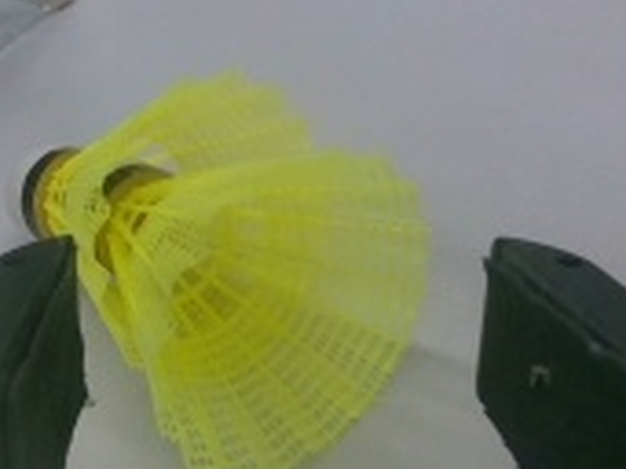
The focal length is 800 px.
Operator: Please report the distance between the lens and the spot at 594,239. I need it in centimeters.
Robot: 19.2 centimeters
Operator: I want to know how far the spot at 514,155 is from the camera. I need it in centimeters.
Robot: 21.5 centimeters
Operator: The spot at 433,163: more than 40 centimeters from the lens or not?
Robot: no
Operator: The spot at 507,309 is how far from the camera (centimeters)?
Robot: 10.4 centimeters
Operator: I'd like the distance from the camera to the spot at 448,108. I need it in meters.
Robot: 0.233 meters
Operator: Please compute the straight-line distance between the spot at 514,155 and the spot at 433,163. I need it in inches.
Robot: 0.8 inches
